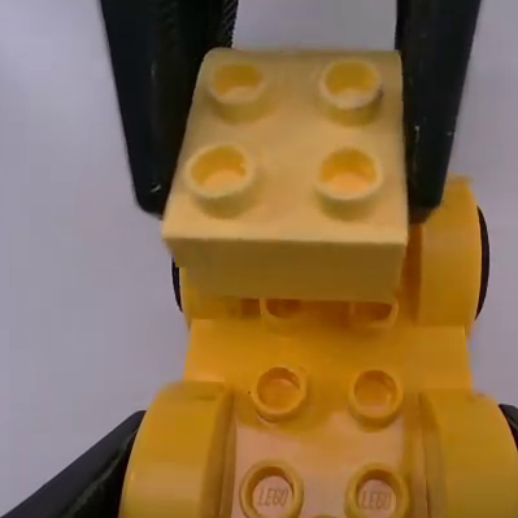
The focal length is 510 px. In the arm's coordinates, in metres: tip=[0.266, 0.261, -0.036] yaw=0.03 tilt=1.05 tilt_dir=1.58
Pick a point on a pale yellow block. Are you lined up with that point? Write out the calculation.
Pale yellow block: pixel (287, 201)
Going straight down, the gripper lands at: (326, 439)
Error right in the image ~ -0.005 m
Error up in the image ~ 0.020 m
Image right, in the arm's axes = (cos(yaw), sin(yaw)) = (cos(0.03), sin(0.03)) = (1.000, 0.030)
Image up, in the arm's axes = (-sin(yaw), cos(yaw)) = (-0.030, 1.000)
Move = error right * image right + error up * image up = -0.005 * (1.000, 0.030) + 0.020 * (-0.030, 1.000) = (-0.006, 0.020) m
Goal = tip + move = (0.266, 0.261) + (-0.006, 0.020) = (0.260, 0.281) m
Length of the move = sqrt((-0.006)**2 + 0.020**2) = 0.021 m
Lined up (within 0.02 m)? 0.021 >= 0.02, so no
